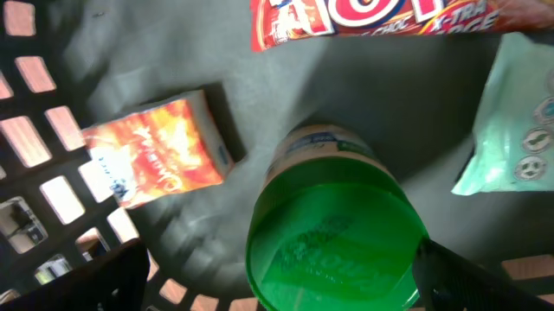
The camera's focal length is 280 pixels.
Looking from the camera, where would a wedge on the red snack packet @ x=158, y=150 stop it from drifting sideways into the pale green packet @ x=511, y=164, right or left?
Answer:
right
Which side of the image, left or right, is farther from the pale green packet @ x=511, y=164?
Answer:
left
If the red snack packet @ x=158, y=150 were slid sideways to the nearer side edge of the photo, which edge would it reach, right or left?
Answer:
left
